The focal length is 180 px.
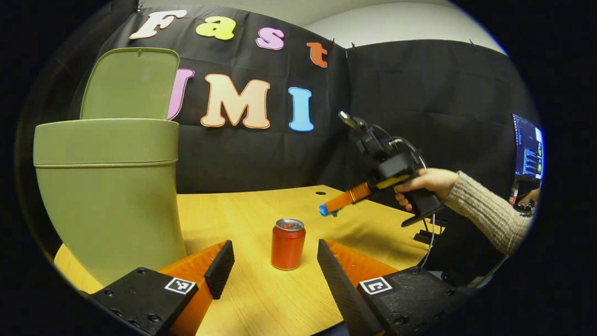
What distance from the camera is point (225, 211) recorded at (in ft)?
1.663

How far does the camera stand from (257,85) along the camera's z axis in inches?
29.77

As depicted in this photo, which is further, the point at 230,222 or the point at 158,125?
the point at 230,222

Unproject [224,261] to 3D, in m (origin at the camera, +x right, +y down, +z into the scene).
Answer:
(-0.054, 0.081, 0.107)

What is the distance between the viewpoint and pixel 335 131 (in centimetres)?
98.1

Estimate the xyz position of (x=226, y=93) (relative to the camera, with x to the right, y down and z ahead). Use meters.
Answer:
(-0.314, -0.381, 0.674)

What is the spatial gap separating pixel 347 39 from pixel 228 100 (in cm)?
98.0

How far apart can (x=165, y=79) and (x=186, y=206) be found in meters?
0.461

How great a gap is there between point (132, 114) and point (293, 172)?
790 mm

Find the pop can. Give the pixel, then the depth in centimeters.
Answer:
(288, 244), 24.6 centimeters

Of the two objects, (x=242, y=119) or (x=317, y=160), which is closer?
(x=242, y=119)

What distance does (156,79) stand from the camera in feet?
0.610

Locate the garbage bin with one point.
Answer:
(110, 194)

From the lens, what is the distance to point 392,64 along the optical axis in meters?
0.746

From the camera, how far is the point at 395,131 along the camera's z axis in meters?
0.836

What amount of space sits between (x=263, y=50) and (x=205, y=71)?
36.3cm

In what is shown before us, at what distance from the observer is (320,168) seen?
1.015m

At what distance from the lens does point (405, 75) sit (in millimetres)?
732

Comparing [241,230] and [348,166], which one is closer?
[241,230]
